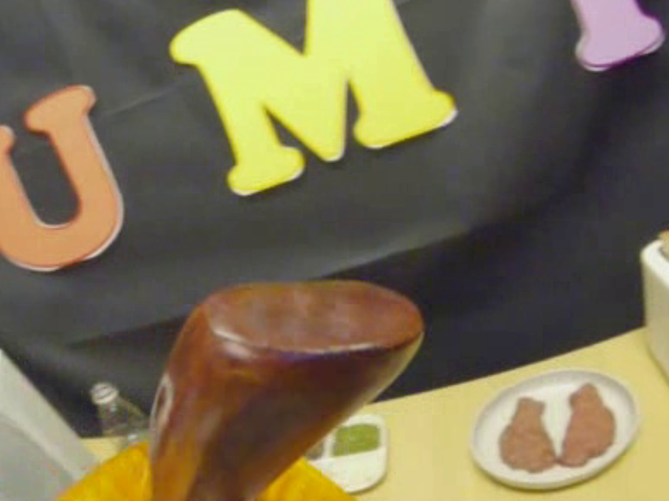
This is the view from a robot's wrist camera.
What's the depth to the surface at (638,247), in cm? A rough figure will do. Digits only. 82
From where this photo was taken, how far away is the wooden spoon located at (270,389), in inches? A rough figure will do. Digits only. 3
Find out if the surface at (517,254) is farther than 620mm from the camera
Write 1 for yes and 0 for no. 1
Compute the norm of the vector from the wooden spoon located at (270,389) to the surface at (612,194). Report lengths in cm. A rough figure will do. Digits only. 86
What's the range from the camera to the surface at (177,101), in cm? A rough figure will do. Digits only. 79
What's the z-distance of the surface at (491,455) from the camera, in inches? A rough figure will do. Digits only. 24
